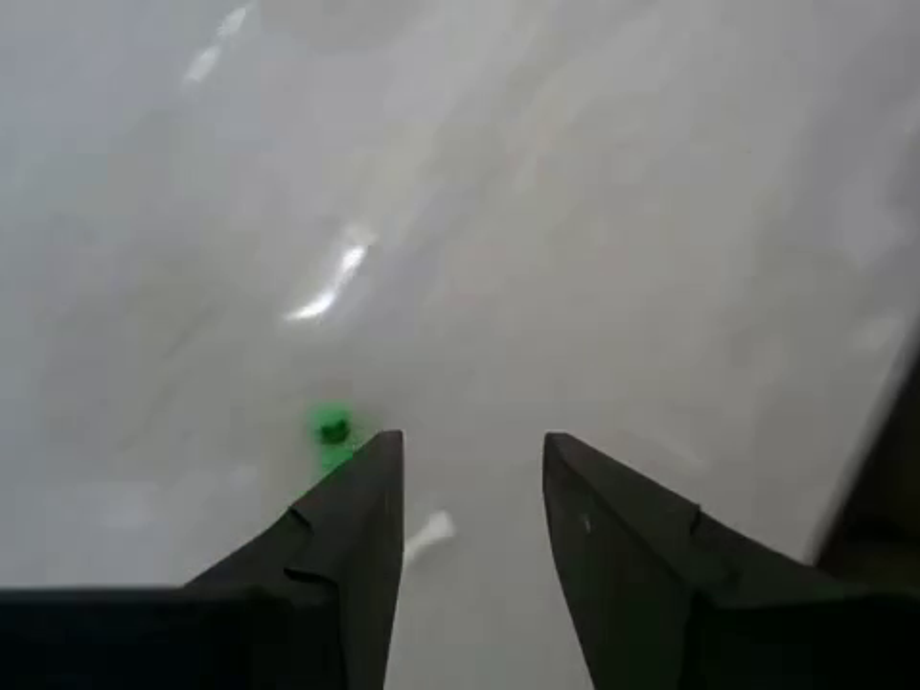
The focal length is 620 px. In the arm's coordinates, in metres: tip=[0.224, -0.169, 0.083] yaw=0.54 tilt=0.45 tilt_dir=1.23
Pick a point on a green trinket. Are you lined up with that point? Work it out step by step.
Green trinket: at (328, 430)
Going straight down, the gripper lands at: (355, 396)
Gap right in the picture ≈ -0.009 m
Gap up in the picture ≈ -0.010 m
Picture right, in the arm's axes = (cos(yaw), sin(yaw)) = (cos(0.54), sin(0.54)) = (0.858, 0.514)
Picture up, in the arm's axes = (-sin(yaw), cos(yaw)) = (-0.514, 0.858)
Move = gap right × picture right + gap up × picture up = -0.009 × (0.858, 0.514) + (-0.010) × (-0.514, 0.858) = (-0.003, -0.013) m
Goal = tip + move = (0.224, -0.169) + (-0.003, -0.013) = (0.221, -0.182) m
Length of the move = √((-0.003)² + (-0.013)²) = 0.013 m
Lined up (within 0.02 m)? 0.013 < 0.02, so yes
